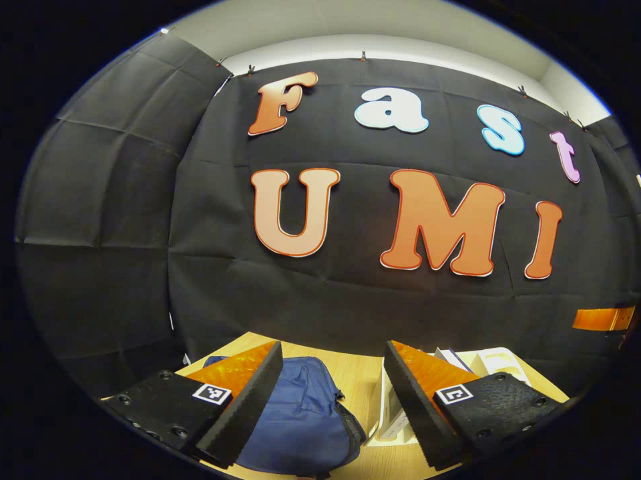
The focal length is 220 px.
[request] From where this photo was taken, how far away is the wooden table @ 366,387?
[reply] It's about 0.482 meters away.
[request] Let me check the distance from the wooden table @ 366,387 to point 412,201.
[reply] ~0.640 meters
[request] In this picture, how far from the camera is point 351,264?
[reply] That's 0.630 meters.
[request] Quick sanity check: point 422,258 more than 0.2 meters out from the camera?
[reply] yes
[request] Identify the one closer to the camera: point 412,201 or point 298,321.
[reply] Point 412,201.
[request] What depth does the camera see point 183,129 at?
[reply] Depth: 0.622 meters.
[request] what is distance of point 298,225 to the camera
[reply] Roughly 0.663 meters.
[request] Give the depth of point 320,325 relative to the camera.
[reply] Depth: 0.697 meters.
